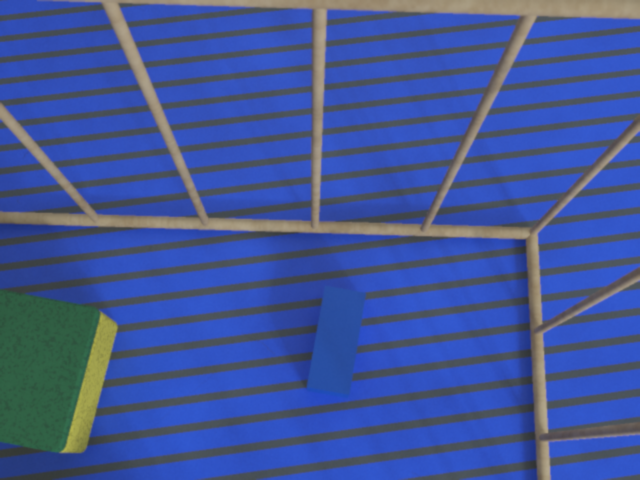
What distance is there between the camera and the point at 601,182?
36.6 cm

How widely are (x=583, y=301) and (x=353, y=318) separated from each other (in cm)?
9.6

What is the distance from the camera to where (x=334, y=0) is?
177 millimetres

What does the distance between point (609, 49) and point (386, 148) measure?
0.125 metres

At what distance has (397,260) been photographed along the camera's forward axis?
13.96 inches

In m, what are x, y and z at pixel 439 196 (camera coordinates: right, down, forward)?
(0.047, -0.017, 0.305)

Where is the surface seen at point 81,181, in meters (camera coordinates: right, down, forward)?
(-0.112, -0.028, 0.363)

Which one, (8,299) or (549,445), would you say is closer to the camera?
(8,299)

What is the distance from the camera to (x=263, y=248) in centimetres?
35.5

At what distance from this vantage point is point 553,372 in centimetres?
34.1

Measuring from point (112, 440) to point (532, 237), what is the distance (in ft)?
0.678

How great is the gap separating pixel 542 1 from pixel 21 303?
0.232 metres

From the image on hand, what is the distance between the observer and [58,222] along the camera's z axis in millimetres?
352

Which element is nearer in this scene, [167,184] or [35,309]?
[35,309]

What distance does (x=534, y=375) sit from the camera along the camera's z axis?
0.336 meters

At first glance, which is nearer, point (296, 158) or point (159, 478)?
point (159, 478)

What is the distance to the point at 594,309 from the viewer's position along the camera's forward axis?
1.147 ft
